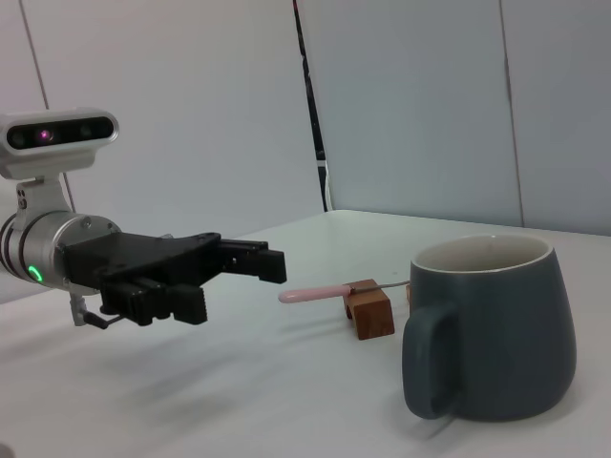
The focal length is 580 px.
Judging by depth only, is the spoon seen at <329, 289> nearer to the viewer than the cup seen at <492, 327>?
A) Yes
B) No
B
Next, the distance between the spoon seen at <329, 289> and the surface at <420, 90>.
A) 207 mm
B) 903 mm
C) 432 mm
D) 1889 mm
C
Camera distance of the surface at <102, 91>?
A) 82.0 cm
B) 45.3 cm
A
